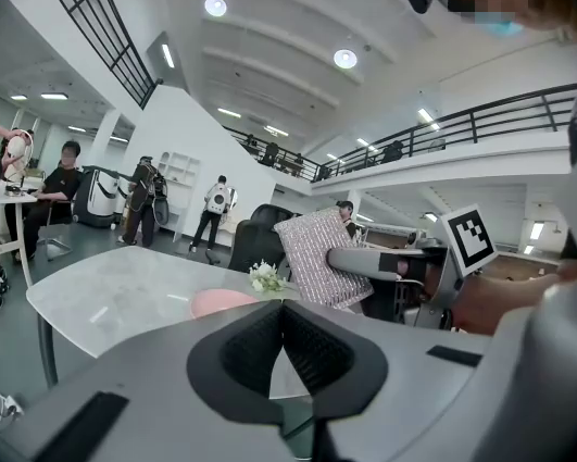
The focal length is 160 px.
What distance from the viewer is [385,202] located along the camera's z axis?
15.411ft

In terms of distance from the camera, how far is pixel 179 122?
10.329 feet

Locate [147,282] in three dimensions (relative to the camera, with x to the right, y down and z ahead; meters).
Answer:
(-0.507, 0.193, 0.468)

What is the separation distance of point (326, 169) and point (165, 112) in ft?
17.77

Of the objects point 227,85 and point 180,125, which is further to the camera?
point 227,85

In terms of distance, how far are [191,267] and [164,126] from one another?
174.94 inches

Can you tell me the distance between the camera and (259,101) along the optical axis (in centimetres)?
494.6

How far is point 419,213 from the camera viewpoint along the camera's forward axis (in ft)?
14.09

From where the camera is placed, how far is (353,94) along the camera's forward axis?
398.2cm

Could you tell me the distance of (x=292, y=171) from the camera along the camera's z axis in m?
5.89

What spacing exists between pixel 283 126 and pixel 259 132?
962mm

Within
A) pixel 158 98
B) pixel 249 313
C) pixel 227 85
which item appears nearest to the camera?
pixel 249 313

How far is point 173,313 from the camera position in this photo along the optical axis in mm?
392

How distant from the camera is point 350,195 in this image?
4176mm

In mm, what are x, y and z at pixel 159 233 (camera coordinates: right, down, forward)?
(-3033, 89, 3236)

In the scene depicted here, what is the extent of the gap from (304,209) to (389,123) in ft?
13.16

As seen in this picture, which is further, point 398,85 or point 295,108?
point 295,108

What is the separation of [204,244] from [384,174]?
4.32 meters

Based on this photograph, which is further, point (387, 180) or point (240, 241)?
point (387, 180)

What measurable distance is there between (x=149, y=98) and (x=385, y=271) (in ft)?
18.97

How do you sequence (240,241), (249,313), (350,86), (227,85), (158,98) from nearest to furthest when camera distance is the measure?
(249,313)
(240,241)
(158,98)
(350,86)
(227,85)

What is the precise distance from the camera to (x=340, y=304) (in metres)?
0.17

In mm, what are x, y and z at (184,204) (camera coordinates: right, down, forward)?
(-2470, -598, 3435)
